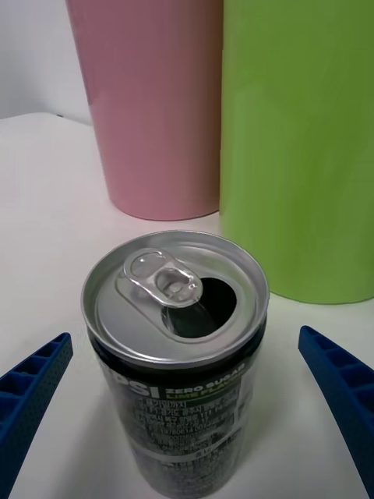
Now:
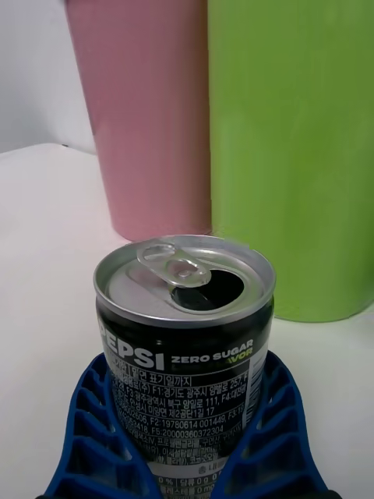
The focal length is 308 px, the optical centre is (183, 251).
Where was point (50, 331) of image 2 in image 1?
[41, 314]
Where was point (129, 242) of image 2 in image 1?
[129, 218]
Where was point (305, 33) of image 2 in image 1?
out of view
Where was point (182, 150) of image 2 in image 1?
[190, 115]
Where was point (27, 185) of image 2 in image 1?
[18, 156]
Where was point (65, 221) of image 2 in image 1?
[58, 195]
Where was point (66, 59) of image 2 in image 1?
[59, 17]
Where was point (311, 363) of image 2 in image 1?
hidden
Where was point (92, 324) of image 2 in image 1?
hidden
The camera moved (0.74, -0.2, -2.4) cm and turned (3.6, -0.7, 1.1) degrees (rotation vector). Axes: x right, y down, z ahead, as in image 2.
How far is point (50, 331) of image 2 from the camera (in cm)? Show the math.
In image 1: (41, 314)
Lens distortion: small
Without the rotation = (41, 314) rotated by (-3.6, 0.7, -1.1) degrees = (45, 337)
Shift in y = 337 - 331 = 6 px, too small to triangulate
Estimated depth ≈ 23.8 cm
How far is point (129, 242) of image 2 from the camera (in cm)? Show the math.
In image 1: (129, 218)
Lens distortion: small
Without the rotation = (129, 218) rotated by (-3.6, 0.7, -1.1) degrees = (133, 239)
Shift in x = 133 - 129 = 4 px, too small to triangulate
Estimated depth ≈ 34.4 cm
